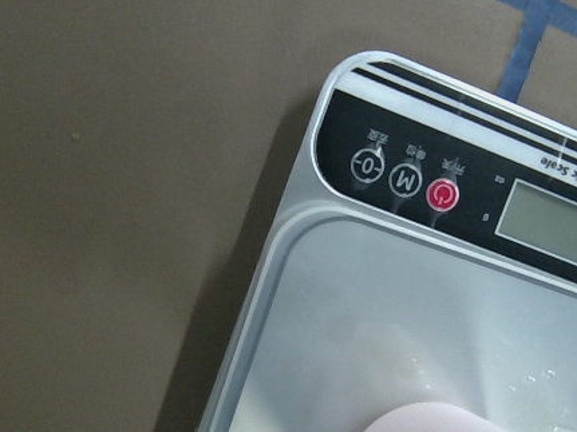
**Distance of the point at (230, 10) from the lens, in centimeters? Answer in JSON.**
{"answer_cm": 23}

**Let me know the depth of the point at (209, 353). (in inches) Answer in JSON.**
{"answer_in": 9}

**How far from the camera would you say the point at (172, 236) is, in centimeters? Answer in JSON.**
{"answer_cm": 23}

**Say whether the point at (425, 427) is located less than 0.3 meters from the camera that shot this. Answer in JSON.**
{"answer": true}

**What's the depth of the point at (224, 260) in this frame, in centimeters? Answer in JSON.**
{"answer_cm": 23}

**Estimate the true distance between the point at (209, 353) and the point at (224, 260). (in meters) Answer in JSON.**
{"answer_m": 0.04}

